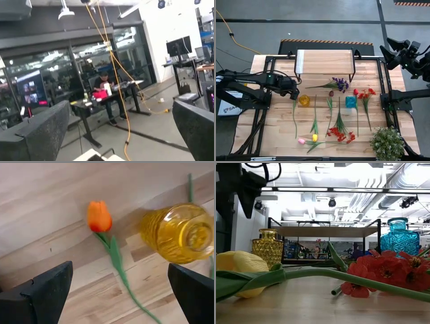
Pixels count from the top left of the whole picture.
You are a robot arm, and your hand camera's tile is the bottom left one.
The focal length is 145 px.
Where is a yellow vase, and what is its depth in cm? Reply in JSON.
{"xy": [181, 232], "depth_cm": 14.6}
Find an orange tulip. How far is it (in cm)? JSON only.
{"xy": [99, 216], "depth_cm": 18.9}
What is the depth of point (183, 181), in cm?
23.0
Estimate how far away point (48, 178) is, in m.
0.203
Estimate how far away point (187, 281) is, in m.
0.085
